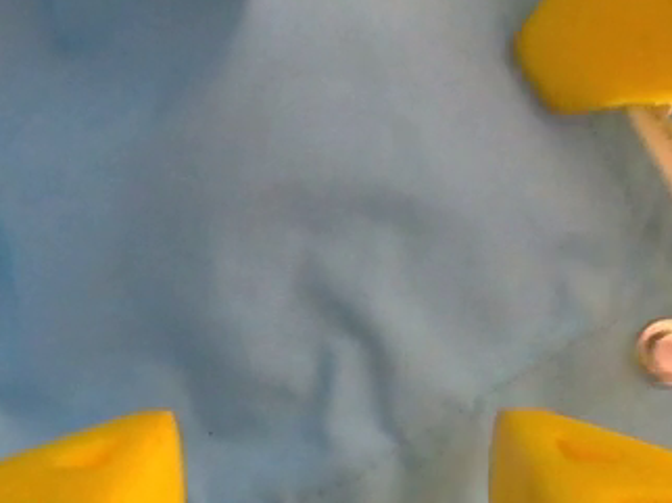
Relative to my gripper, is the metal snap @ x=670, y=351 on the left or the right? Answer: Right.
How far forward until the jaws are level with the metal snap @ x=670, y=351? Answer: 1.3 inches.
